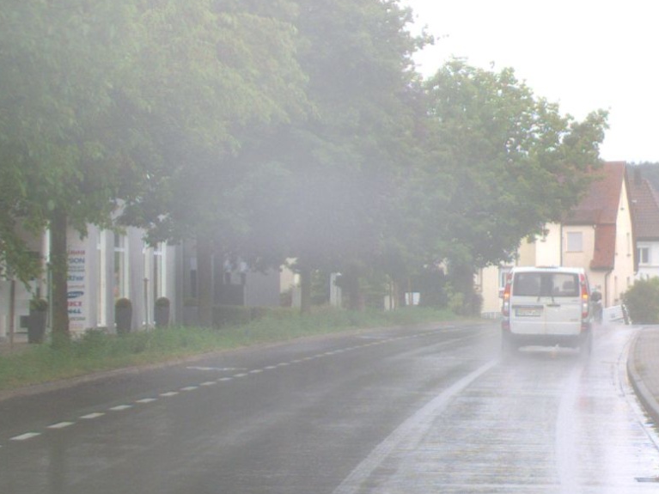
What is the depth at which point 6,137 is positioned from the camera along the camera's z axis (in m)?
30.8

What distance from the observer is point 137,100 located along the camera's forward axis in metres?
36.1

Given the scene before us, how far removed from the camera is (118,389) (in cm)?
3775

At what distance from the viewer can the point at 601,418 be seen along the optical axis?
196ft

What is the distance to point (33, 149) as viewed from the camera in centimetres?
3377

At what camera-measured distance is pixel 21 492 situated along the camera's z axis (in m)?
42.9

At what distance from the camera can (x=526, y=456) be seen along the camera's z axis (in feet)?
196

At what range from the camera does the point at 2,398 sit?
33136 millimetres

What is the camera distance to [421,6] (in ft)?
214
